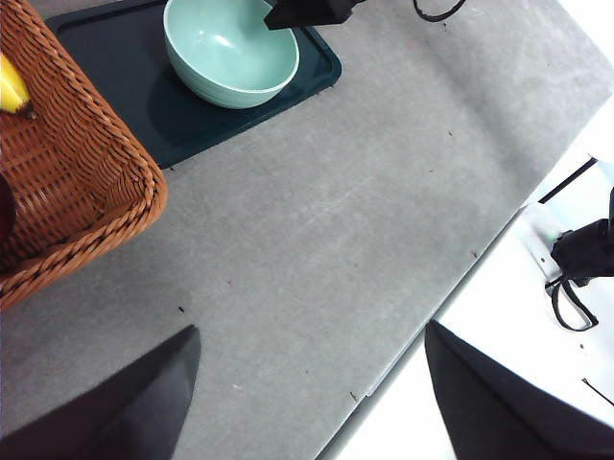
Prompt: Which one is more distant from the lens: pixel <126, 383> or pixel <390, 217>?
A: pixel <126, 383>
B: pixel <390, 217>
Response: B

Prompt: How much is the distance from pixel <153, 331> to the bowl near <231, 53>?
A: 66.6 cm
B: 28.2 cm
C: 43.4 cm
Response: B

Prompt: Work out which of pixel <260, 328> and pixel <212, 109> is closer to the camera.
A: pixel <212, 109>
B: pixel <260, 328>
Response: B

Prompt: What's the depth of the bowl near <231, 53> in this frame?
A: 24.4 cm
B: 79.7 cm
C: 44.1 cm
D: 13.5 cm
Response: C

